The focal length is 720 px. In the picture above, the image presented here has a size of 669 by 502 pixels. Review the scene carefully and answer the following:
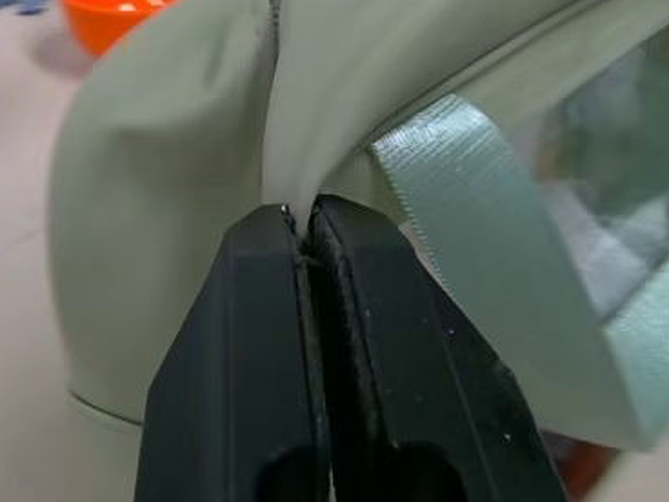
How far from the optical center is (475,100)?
0.116m

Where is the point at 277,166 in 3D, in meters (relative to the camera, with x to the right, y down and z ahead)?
(-0.008, -0.012, 0.102)

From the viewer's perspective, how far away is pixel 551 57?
125mm

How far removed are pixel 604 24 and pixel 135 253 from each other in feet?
0.305

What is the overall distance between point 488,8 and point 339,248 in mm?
55

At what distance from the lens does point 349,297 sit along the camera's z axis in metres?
0.073

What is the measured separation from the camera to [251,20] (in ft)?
0.379

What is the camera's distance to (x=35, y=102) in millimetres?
408

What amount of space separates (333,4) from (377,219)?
0.042 m

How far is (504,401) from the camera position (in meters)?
0.067

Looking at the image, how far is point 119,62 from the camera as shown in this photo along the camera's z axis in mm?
121

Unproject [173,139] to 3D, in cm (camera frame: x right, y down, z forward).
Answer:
(-2.7, -1.9, 11.6)

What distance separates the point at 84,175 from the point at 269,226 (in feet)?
0.179

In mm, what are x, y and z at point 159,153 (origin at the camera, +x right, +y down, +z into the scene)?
(-30, -16, 118)

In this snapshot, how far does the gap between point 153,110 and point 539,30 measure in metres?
0.065

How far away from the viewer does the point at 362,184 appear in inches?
4.20

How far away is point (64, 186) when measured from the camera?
129mm
